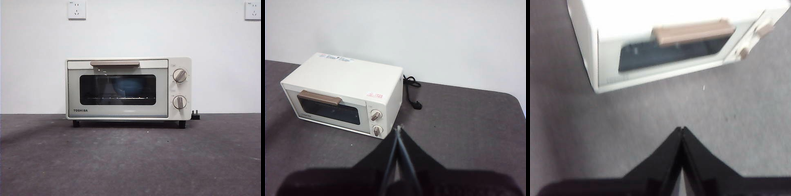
the oven located at <668, 24> vertical offset from gripper line, gripper frame = Up 0.04 m.
TCP to the oven located at <668, 24> along tool axis = 0.23 m.
the oven located at <668, 24> left-right offset relative to the gripper = Left 0.02 m.
